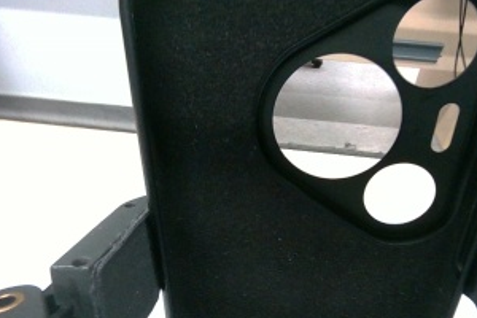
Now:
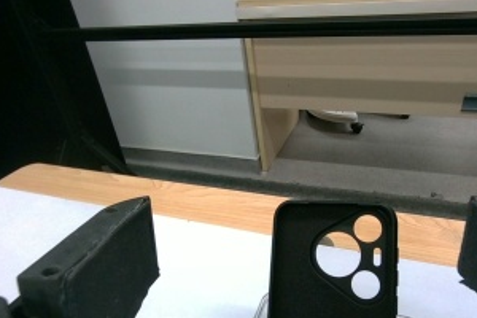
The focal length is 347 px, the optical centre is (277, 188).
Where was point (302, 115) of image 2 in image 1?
hidden
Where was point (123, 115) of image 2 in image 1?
out of view
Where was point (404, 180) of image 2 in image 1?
[319, 131]
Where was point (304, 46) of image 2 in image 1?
out of view
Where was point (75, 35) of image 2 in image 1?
out of view
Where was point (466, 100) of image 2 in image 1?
hidden
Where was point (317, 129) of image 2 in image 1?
hidden
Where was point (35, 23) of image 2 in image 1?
out of view
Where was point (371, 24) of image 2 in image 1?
out of view
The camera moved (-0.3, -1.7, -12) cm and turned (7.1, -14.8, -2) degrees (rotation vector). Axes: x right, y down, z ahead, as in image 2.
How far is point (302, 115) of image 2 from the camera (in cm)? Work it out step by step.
Same point in image 1: hidden, so can't triangulate
Depth ≈ 217.2 cm
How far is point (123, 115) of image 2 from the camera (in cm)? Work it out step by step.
Same point in image 1: out of view, so can't triangulate
Depth ≈ 171.2 cm
